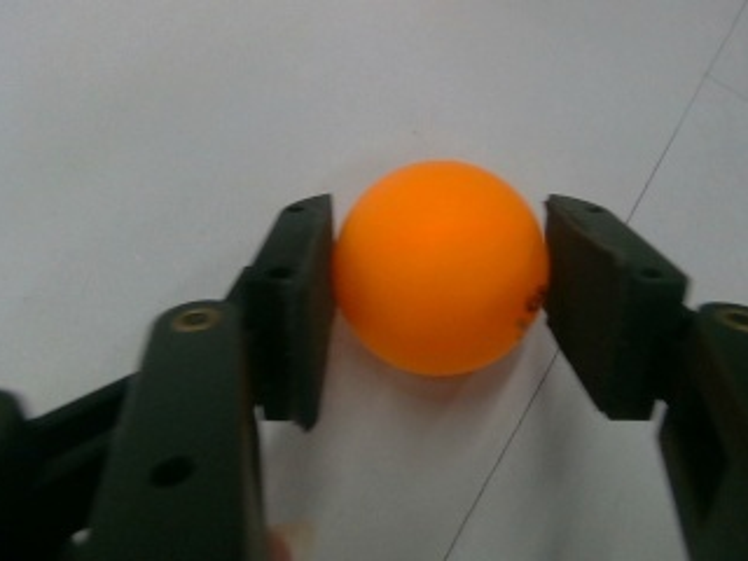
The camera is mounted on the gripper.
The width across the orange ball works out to 3.8 cm.
